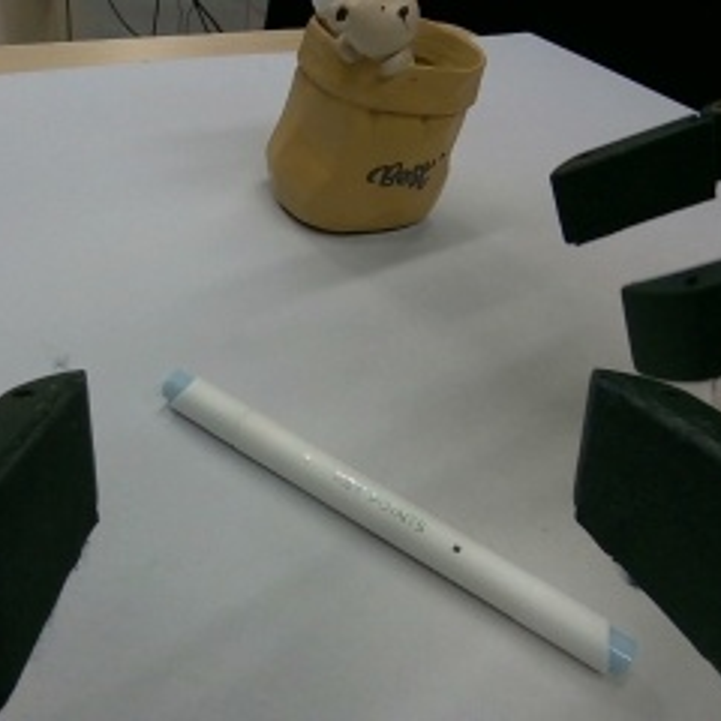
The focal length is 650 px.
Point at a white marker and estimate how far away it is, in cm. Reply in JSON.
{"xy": [395, 518], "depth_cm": 17.9}
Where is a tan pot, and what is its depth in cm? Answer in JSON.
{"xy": [368, 127], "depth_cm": 26.2}
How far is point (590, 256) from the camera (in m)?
0.33
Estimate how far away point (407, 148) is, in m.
0.27
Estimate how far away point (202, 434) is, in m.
0.20
